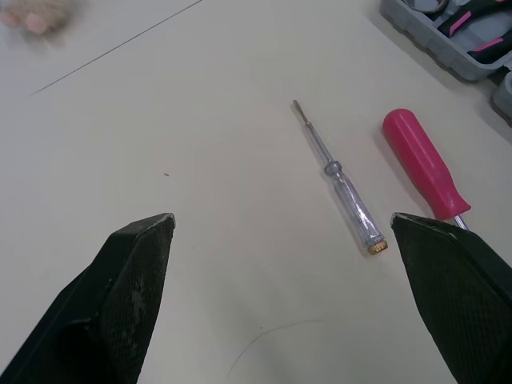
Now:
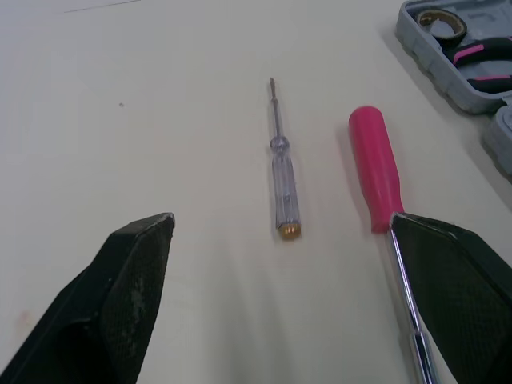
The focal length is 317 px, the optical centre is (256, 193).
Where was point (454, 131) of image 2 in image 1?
[466, 103]
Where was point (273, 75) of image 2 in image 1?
[293, 97]
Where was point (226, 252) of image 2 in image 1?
[335, 283]
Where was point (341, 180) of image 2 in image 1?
[395, 183]
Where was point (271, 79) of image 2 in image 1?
[294, 102]
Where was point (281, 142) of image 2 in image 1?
[335, 167]
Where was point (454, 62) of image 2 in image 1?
[450, 36]
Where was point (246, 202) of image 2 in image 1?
[329, 232]
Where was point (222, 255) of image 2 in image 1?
[333, 287]
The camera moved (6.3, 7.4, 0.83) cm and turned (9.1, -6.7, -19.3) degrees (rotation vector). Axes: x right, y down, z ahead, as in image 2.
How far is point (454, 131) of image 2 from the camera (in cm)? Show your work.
In image 1: (466, 103)
Lens distortion: small
Without the rotation = (466, 103) rotated by (-9.1, 6.7, 19.3) degrees = (531, 234)
Disparity in y = 234 − 131 = 103 px
Pixels from centre = 234 − 193 = 41 px
Depth = (focal length × move down − pixels from centre × move ahead) / disparity = (317 × 7.4 − 41 × 0.83) / 103 = (2345.8 − 34.03) / 103 = 2311.77 / 103 = 22.4 cm
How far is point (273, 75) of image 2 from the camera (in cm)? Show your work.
In image 1: (293, 97)
Lens distortion: small
Without the rotation = (293, 97) rotated by (-9.1, 6.7, 19.3) degrees = (350, 171)
Disparity in y = 171 − 75 = 96 px
Pixels from centre = 171 − 193 = -22 px
Depth = (focal length × move down − pixels from centre × move ahead) / disparity = (317 × 7.4 − (-22) × 0.83) / 96 = (2345.8 − (-18.26)) / 96 = 2364.06 / 96 = 24.6 cm
